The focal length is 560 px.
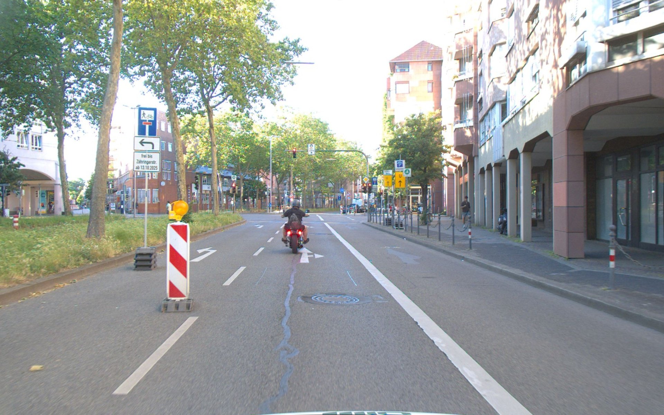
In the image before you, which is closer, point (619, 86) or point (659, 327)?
point (659, 327)

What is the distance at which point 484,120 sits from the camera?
32.3 metres

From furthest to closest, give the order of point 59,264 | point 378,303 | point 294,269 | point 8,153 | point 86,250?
point 8,153 > point 86,250 > point 294,269 > point 59,264 > point 378,303

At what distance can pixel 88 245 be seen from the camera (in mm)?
15557

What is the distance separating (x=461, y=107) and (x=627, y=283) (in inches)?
1169

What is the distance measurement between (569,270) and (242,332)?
809cm

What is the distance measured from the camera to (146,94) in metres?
31.8

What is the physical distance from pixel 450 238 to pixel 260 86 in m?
17.2

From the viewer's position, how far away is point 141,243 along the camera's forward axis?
56.5ft

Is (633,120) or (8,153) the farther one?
(8,153)

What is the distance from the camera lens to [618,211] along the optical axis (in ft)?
60.8

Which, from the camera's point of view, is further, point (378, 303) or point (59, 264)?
point (59, 264)

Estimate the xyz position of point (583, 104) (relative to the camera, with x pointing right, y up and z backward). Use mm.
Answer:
(5570, 2143, -12614)

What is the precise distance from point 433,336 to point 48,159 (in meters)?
71.3

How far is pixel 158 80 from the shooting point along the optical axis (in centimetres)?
2601

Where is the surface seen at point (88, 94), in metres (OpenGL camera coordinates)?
(-18.61, 7.80, -41.72)

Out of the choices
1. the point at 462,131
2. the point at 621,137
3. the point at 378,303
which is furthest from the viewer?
the point at 462,131

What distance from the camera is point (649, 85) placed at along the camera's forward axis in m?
10.9

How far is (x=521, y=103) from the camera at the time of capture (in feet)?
69.4

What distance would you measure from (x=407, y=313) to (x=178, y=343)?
3368 millimetres

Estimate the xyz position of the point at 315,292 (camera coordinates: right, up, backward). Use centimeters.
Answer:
(-39, -150, -993)

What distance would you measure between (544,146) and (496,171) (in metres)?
8.15

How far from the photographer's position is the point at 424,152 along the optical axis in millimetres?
35606
